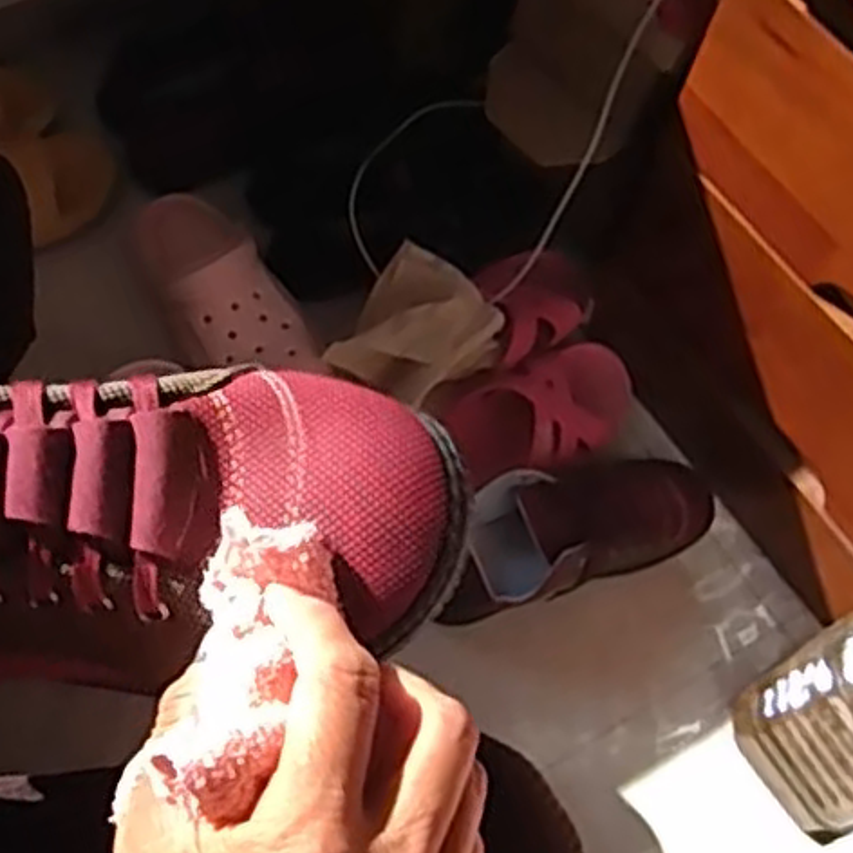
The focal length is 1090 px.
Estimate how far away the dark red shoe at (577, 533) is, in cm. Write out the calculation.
Edge pixels: (455, 589), (715, 508)
Physical span parallel to the image plane: about 21.5 cm
Span in pixels = sqrt((715 - 455)^2 + (589 - 508)^2) = 272 px
Depth = focal length * physical span / span in pixels = 1090 * 21.5 / 272 = 86.2 cm
